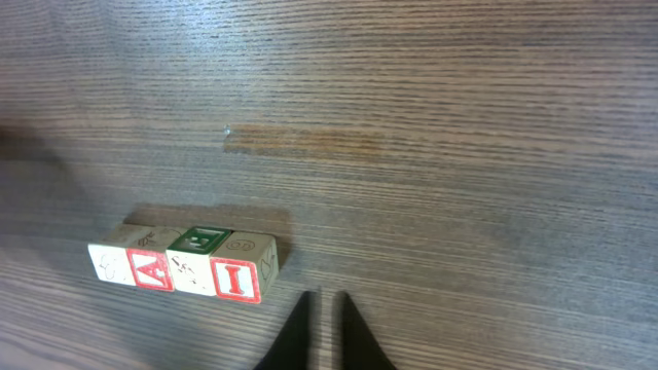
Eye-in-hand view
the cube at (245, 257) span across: 4.0 cm
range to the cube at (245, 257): 18.8 cm
